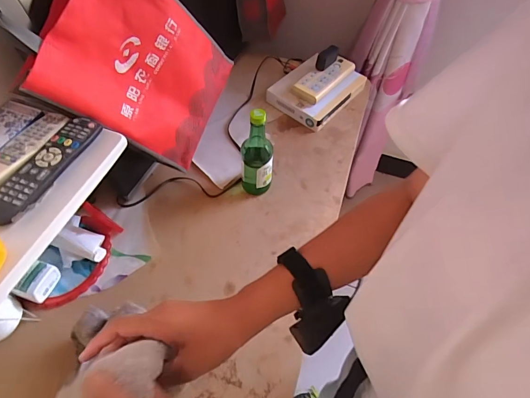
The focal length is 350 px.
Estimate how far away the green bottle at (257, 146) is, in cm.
69.6
